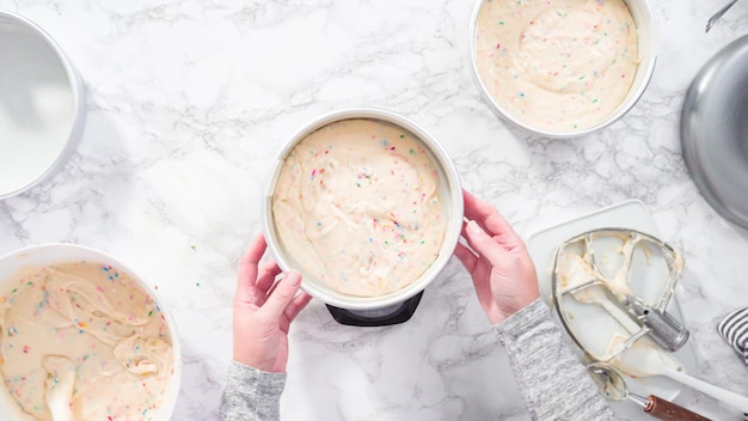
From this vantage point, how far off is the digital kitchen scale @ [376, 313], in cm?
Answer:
108.1 centimeters from the camera.
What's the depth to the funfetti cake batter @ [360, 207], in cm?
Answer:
Maybe 98.3 centimeters.
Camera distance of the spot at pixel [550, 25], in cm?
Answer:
108.1 centimeters.
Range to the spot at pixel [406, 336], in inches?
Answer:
I'd estimate 44.2 inches.
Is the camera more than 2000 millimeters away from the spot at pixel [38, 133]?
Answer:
no
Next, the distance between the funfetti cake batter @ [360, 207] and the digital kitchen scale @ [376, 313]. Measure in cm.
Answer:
Roughly 15.6 centimeters in a straight line.
